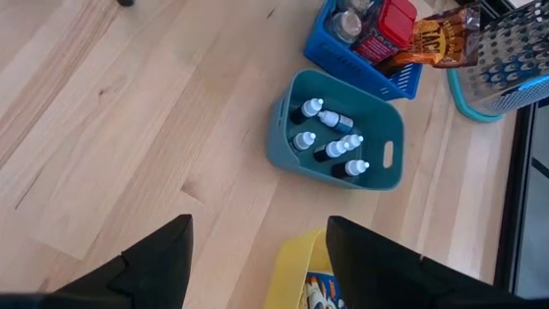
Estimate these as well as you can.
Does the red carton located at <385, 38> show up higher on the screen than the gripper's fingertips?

yes

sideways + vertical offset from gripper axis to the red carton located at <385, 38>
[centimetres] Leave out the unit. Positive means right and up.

+16.1, +7.4

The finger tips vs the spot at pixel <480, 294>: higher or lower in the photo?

higher

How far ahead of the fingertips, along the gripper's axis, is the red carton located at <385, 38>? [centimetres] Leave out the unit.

29.8

